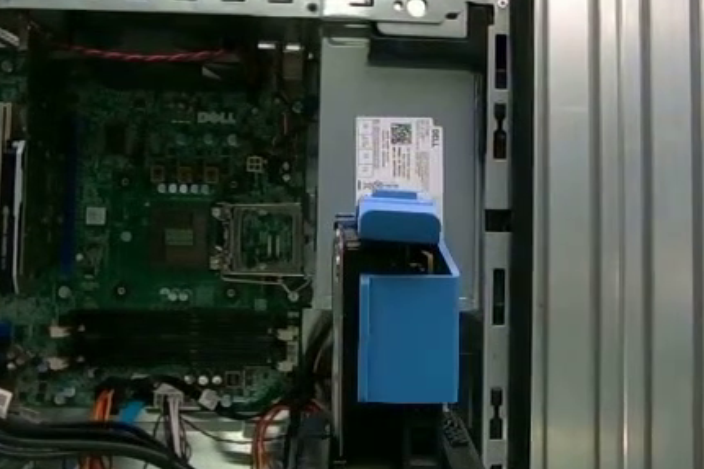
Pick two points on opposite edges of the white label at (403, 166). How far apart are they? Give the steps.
Physical span: about 4.2 cm
Opposite edges: (356, 166), (443, 166)
Span in the image = 443 - 356 = 87 px
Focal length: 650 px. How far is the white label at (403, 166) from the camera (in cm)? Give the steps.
Distance = focal length * physical span / span in the image = 650 * 4.2 / 87 = 31.4 cm
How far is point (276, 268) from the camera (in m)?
0.443
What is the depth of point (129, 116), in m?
0.447
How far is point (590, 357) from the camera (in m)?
0.476
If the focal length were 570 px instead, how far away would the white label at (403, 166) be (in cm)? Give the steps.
Distance = focal length * physical span / span in the image = 570 * 4.2 / 87 = 27.5 cm
